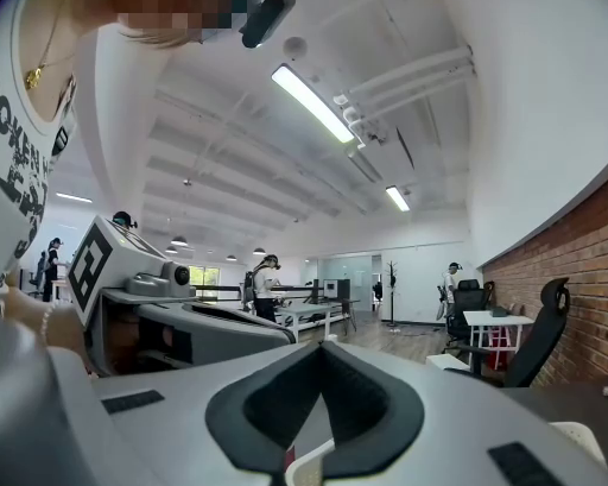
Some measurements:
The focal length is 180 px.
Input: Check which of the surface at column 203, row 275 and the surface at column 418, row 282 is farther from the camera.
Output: The surface at column 203, row 275.
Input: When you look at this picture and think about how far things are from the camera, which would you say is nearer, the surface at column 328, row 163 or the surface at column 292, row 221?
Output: The surface at column 328, row 163 is closer to the camera.
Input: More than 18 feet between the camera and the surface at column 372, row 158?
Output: No.
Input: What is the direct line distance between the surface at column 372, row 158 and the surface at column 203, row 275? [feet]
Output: About 19.6 feet, straight-line.
